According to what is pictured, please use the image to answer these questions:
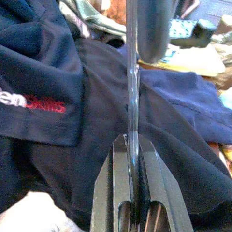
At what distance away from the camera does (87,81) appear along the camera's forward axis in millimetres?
182

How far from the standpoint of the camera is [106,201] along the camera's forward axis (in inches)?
2.64

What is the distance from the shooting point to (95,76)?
184 millimetres

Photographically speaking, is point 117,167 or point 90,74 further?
point 90,74

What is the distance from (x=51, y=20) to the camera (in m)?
0.193

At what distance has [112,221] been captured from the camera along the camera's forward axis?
62 millimetres

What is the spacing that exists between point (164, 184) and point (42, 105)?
112 mm

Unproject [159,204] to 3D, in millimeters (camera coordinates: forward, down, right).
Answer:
(66, 30, 15)

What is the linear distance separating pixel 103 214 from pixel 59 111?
103 millimetres

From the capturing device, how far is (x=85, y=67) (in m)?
0.193

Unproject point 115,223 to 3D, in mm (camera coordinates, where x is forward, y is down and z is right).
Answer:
(61, 34, 0)

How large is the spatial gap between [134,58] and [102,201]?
0.196 ft

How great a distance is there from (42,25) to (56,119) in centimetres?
9.9

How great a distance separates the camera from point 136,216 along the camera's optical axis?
7.4cm

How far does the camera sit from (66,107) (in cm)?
15.3

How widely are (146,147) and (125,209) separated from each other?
31mm

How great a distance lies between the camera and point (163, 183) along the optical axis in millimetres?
72

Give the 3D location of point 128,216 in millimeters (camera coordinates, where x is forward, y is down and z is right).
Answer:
(67, 34, 4)

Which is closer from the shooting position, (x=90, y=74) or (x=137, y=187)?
(x=137, y=187)

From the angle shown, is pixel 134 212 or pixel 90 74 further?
pixel 90 74

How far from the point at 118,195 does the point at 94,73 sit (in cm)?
14.2
